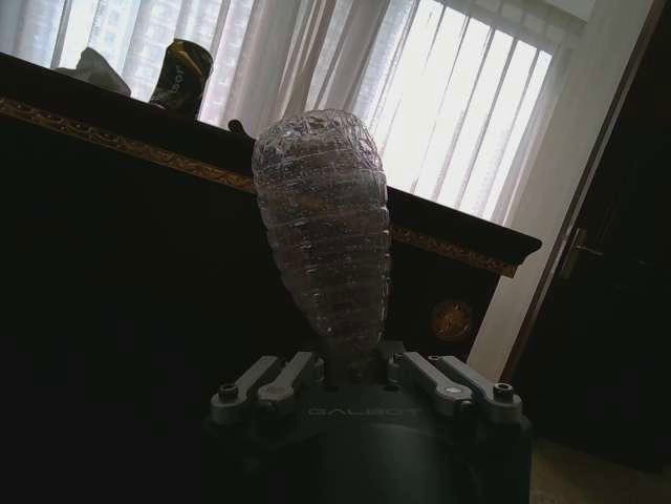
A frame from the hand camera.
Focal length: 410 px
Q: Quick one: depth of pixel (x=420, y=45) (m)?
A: Estimated at 1.80 m.
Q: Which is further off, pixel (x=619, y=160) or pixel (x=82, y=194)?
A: Probably pixel (x=619, y=160).
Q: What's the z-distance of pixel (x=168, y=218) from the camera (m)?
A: Pixel (x=168, y=218) sits about 0.40 m away.
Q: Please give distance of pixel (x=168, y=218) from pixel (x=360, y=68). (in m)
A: They're about 1.55 m apart.
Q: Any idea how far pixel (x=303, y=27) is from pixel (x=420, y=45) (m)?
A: Around 0.53 m, point to point.
